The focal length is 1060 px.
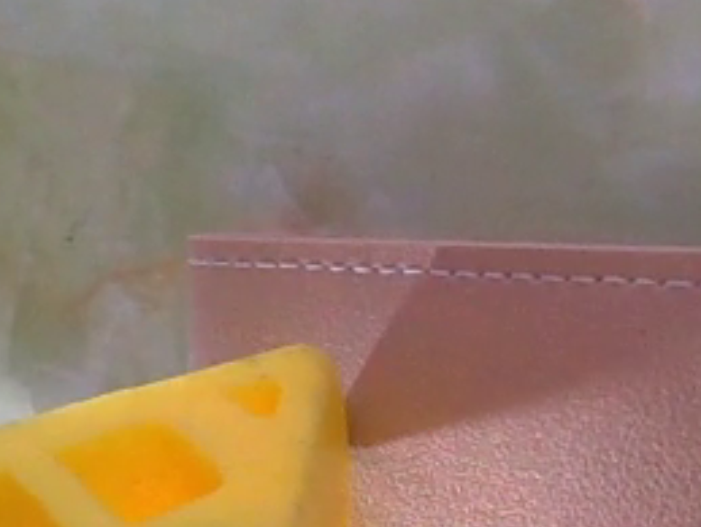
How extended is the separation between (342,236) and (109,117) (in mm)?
41

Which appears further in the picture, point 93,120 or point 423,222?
point 93,120

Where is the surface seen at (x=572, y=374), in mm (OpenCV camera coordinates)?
(21, 11, 98)

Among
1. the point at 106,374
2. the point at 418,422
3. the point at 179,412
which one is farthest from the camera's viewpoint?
the point at 106,374

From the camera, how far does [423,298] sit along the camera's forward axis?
10.8 centimetres

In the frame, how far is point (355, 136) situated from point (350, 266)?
0.02 metres

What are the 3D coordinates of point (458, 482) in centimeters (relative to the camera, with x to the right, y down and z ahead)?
(1.1, 2.3, 10.7)

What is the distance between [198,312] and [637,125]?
0.185 ft

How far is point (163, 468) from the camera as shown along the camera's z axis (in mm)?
85

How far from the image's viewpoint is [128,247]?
0.475ft

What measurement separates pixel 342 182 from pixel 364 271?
0.01 metres

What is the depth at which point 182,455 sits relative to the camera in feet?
0.28

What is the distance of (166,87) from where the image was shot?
0.452 feet

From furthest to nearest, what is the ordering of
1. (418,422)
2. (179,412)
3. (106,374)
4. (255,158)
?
(106,374) > (255,158) > (418,422) > (179,412)

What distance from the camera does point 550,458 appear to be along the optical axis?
10.1cm

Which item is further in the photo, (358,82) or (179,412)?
(358,82)

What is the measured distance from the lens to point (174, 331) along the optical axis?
0.14m

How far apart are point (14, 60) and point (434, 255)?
78 mm

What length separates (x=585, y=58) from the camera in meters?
0.10

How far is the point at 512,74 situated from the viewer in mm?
108

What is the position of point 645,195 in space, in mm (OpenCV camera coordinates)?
(29, -7, 100)

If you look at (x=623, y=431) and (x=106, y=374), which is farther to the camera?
(x=106, y=374)
